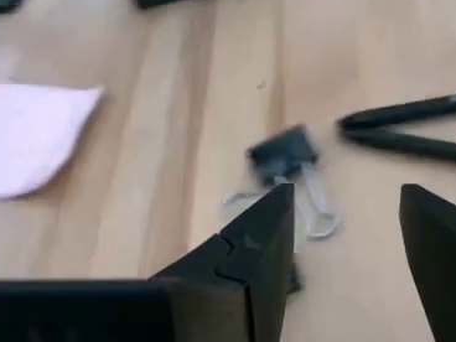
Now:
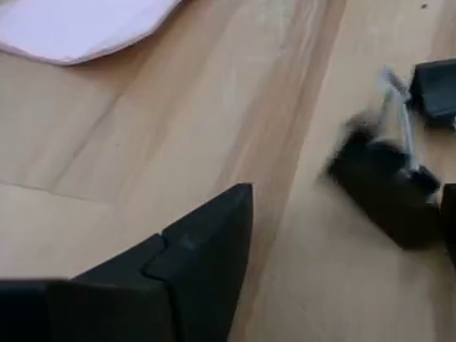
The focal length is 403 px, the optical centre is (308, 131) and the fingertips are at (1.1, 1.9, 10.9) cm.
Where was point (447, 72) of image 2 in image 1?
[268, 147]
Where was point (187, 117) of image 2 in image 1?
[110, 220]
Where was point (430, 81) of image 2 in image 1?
[259, 156]
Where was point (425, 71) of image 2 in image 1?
[255, 150]
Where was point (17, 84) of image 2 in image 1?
out of view
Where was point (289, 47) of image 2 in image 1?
[170, 144]
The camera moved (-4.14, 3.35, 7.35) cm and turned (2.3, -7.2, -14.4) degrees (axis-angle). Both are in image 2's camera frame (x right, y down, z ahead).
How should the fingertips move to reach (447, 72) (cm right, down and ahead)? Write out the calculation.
Match in image 1: (268, 147)
Lens distortion: small
With the camera's turn undone = (268, 147) rotated by (-2.3, 7.2, 14.4) degrees = (313, 159)
Disparity in x = 313 − 447 = -134 px
Pixels from centre = 313 − 308 = 5 px
Depth = (focal length × move right − pixels from centre × move ahead) / disparity = (403 × (-4.14) − 5 × 7.35) / (-134) = (-1668.42 − 36.75) / (-134) = -1705.17 / (-134) = 12.7 cm
Right of the camera = (x − centre x) × depth / focal length = (447 − 308) × 12.7 / 403 = 4.4 cm
Down from the camera = (y − centre y) × depth / focal length = (72 − 131) × 12.7 / 403 = -1.9 cm
Offset = (right, down, depth) − fingertips = (4.4, -1.9, 12.7) − (1.1, 1.9, 10.9) = (3.3, -3.8, 1.8) cm
If I closed now, would that point be between the fingertips? no
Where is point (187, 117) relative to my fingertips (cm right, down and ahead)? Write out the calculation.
Match in image 1: (110, 220)
Lens distortion: small
With the camera's turn undone = (110, 220) rotated by (-2.3, 7.2, 14.4) degrees = (151, 188)
Disparity in y = 188 − 117 = 71 px
Pixels from centre = 188 − 131 = 57 px
Depth = (focal length × move down − pixels from centre × move ahead) / disparity = (403 × 3.35 − 57 × 7.35) / 71 = (1350.05 − 418.95) / 71 = 931.1 / 71 = 13.1 cm
Right of the camera = (x − centre x) × depth / focal length = (187 − 308) × 13.1 / 403 = -3.9 cm
Down from the camera = (y − centre y) × depth / focal length = (117 − 131) × 13.1 / 403 = -0.5 cm
Offset = (right, down, depth) − fingertips = (-3.9, -0.5, 13.1) − (1.1, 1.9, 10.9) = (-5.0, -2.4, 2.2) cm
If I closed now, would that point be between the fingertips? no
